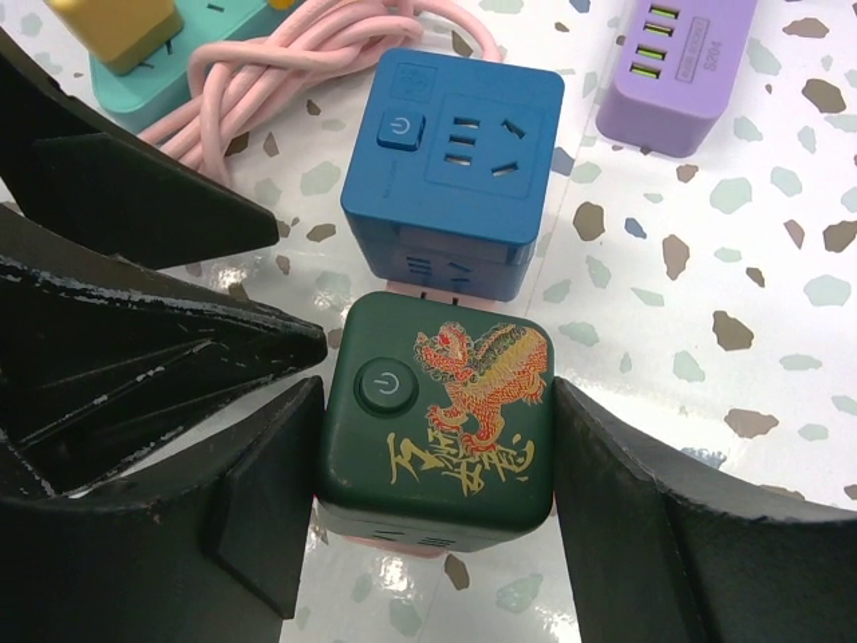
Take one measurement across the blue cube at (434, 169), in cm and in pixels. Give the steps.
True size ≈ 5.8 cm
Endpoints: (353, 154), (546, 190)
Size in pixels = √((546 − 353)² + (190 − 154)²) = 196 px
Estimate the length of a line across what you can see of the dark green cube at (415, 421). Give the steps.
True size ≈ 5.4 cm
Endpoints: (328, 408), (552, 442)
Size in pixels = √((552 − 328)² + (442 − 408)²) = 227 px
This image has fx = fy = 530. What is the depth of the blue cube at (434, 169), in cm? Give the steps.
Depth = focal length × true size ÷ size in pixels = 530 × 5.8 ÷ 196 = 15.7 cm
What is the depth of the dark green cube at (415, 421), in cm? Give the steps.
Depth = focal length × true size ÷ size in pixels = 530 × 5.4 ÷ 227 = 12.6 cm
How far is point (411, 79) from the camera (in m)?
0.162
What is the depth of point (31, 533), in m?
0.046
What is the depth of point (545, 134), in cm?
15.5
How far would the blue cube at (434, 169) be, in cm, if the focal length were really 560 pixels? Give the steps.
Depth = focal length × true size ÷ size in pixels = 560 × 5.8 ÷ 196 = 16.6 cm
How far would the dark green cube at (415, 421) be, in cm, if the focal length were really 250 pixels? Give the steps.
Depth = focal length × true size ÷ size in pixels = 250 × 5.4 ÷ 227 = 5.9 cm
